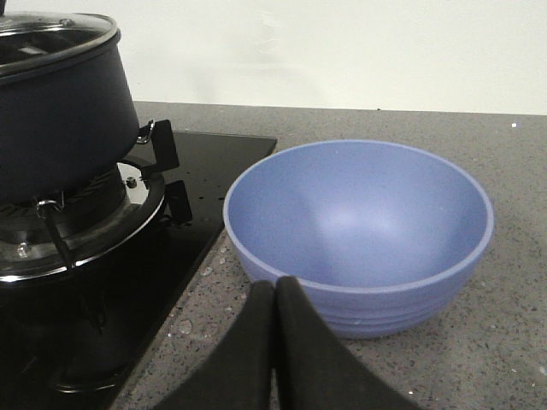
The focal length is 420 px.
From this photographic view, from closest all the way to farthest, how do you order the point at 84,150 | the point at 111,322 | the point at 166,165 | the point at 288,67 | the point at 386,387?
the point at 386,387
the point at 111,322
the point at 84,150
the point at 166,165
the point at 288,67

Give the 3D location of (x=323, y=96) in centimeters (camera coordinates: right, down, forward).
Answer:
(6.2, -13.1, 55.4)

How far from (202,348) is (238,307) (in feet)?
0.115

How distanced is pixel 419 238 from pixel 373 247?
0.103 ft

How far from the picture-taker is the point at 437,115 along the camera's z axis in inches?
19.55

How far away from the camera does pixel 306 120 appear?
51.3 centimetres

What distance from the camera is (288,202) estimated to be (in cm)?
29.6

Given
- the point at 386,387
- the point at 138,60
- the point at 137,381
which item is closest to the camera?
the point at 386,387

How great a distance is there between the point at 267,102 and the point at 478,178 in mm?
300

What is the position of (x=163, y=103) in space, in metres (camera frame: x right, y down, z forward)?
(-0.162, -0.132, 0.599)

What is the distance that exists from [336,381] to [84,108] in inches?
10.44

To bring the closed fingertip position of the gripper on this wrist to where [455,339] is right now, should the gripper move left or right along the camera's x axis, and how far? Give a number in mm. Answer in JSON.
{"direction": "right", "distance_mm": 102}

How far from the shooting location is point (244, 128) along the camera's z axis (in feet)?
1.675

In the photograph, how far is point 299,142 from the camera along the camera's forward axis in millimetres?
468

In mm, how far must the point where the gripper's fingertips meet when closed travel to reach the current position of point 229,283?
181

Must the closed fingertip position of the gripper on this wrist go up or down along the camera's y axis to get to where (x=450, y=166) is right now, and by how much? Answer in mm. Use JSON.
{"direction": "up", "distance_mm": 51}

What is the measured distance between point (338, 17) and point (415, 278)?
352 mm

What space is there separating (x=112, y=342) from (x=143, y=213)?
0.407 feet

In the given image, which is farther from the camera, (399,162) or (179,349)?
(399,162)

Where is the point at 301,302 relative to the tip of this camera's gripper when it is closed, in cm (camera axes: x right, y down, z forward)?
(0.5, -0.7, -2.1)

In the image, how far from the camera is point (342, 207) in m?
0.311

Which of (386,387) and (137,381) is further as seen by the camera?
(137,381)

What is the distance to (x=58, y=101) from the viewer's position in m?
0.261

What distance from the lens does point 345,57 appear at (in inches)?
20.50

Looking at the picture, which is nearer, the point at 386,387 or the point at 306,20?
the point at 386,387

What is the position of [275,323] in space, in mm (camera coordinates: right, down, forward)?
(0, 28, 91)

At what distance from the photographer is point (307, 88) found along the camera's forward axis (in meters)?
0.554
